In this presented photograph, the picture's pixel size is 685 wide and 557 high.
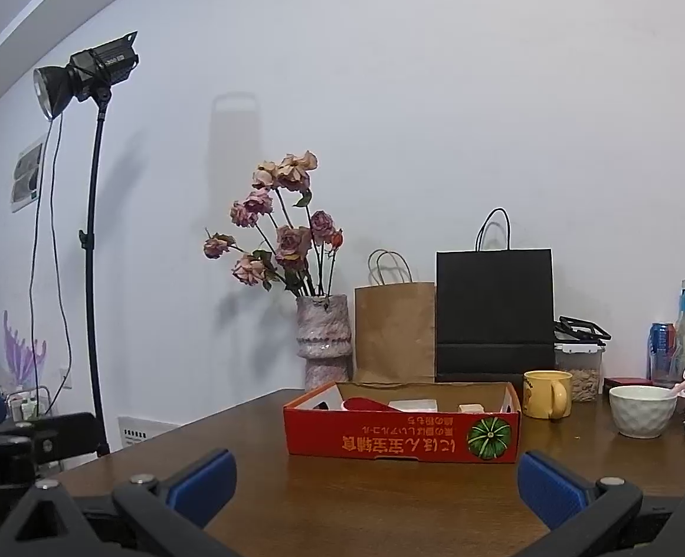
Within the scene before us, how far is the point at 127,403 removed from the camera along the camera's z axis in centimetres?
145.3

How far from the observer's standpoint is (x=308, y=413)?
23.30 inches

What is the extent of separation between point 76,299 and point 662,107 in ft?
6.934

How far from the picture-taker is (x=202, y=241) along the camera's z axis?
1.333m

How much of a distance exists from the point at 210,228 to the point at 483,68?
91.4 cm

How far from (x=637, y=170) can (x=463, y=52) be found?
54.3 cm

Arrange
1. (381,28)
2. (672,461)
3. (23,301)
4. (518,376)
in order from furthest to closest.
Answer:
(23,301) > (381,28) > (518,376) > (672,461)

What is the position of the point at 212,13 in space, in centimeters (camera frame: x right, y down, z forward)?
(-50.6, -102.8, 141.0)

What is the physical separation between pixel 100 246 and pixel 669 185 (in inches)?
73.74

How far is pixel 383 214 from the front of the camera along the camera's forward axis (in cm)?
111.0

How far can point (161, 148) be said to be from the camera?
1.438 m

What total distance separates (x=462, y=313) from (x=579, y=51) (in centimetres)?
78.1

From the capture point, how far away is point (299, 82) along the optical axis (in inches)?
48.60

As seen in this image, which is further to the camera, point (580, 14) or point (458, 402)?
point (580, 14)

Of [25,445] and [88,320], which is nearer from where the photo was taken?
[25,445]

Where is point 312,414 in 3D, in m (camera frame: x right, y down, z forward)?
(-0.044, 0.188, 0.590)

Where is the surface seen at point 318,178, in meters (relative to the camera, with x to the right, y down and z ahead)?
(-0.068, -0.275, 1.187)

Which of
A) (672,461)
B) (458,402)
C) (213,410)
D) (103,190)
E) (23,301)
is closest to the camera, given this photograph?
(672,461)

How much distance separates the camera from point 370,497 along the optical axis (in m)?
0.442

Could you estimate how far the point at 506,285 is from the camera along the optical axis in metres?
0.881

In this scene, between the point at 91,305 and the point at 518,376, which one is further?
the point at 91,305

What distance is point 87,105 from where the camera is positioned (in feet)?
5.517

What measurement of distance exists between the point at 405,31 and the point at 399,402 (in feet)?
3.316
